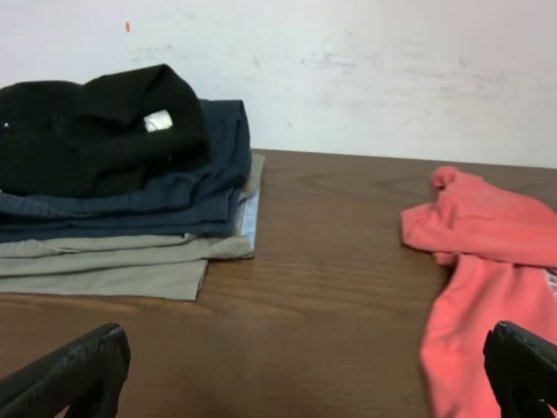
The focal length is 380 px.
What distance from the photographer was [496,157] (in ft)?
2.012

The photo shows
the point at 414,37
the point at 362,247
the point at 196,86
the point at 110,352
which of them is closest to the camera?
the point at 110,352

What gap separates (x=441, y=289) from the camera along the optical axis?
35.3 cm

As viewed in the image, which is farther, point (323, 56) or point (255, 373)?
point (323, 56)

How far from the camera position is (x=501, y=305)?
1.100 ft

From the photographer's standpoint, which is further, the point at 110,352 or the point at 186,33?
the point at 186,33

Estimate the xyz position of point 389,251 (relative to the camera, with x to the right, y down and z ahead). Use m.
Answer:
(0.120, 0.046, 0.400)

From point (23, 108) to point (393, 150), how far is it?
49.8 centimetres

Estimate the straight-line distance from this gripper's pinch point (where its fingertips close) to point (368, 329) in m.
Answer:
0.235

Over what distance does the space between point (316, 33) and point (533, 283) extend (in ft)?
1.355

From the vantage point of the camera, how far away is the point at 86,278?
34.2 centimetres

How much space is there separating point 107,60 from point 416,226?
47.6cm

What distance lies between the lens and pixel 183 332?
0.300m

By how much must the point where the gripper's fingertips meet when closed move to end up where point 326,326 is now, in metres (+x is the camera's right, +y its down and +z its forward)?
(0.033, 0.064, 0.214)

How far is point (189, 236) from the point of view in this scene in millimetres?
361

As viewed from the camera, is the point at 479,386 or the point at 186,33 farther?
the point at 186,33

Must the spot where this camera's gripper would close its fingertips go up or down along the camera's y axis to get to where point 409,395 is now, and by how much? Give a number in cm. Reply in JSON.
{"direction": "down", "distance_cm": 9.9}

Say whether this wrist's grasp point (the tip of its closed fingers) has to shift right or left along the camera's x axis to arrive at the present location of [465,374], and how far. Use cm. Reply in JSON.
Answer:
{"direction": "right", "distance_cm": 13.3}

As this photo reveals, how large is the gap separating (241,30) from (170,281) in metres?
0.361

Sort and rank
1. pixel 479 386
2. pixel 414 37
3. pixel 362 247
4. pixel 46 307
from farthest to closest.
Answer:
pixel 414 37 → pixel 362 247 → pixel 46 307 → pixel 479 386

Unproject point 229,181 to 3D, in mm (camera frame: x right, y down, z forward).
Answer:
(-51, -29, 402)

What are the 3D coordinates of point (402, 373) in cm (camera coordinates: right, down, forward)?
(9.3, 12.3, 27.4)

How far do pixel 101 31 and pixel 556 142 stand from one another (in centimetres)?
72.2

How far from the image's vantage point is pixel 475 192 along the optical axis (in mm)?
460

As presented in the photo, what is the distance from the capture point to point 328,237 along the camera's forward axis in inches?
16.42

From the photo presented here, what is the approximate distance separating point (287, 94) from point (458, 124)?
0.279 m

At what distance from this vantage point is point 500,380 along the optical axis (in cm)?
8.6
